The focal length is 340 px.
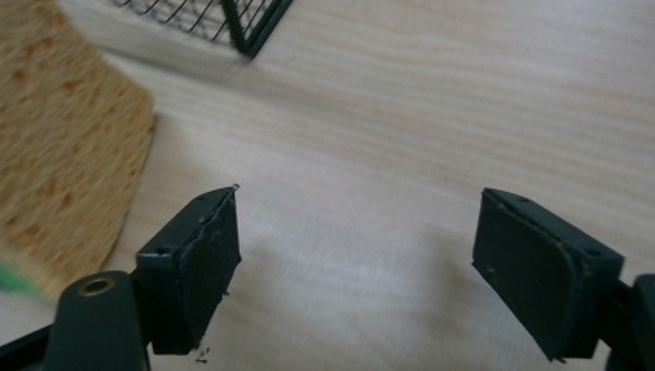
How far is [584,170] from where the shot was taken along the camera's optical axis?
0.418 feet

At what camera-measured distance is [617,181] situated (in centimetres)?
12.5

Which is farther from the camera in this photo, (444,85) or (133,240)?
(444,85)

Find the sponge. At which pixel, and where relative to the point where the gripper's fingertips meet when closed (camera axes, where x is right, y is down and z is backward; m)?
(62, 147), offset (-0.082, -0.017, 0.020)

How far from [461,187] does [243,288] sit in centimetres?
8.6

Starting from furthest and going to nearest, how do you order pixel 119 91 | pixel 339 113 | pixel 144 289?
1. pixel 339 113
2. pixel 119 91
3. pixel 144 289

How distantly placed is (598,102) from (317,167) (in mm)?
122

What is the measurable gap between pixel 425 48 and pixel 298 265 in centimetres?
11.2

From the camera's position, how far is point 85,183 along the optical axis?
101 millimetres

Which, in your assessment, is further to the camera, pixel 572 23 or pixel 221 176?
pixel 572 23

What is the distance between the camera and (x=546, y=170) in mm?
127

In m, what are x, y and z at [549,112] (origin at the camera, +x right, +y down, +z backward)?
(0.092, -0.030, -0.138)

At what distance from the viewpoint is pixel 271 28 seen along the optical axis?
158mm

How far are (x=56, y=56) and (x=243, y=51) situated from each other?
0.072 m

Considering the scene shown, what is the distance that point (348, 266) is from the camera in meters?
0.114

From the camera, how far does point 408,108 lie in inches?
5.50

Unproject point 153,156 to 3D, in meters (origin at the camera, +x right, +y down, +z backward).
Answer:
(-0.068, -0.011, -0.132)

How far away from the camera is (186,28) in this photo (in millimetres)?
160
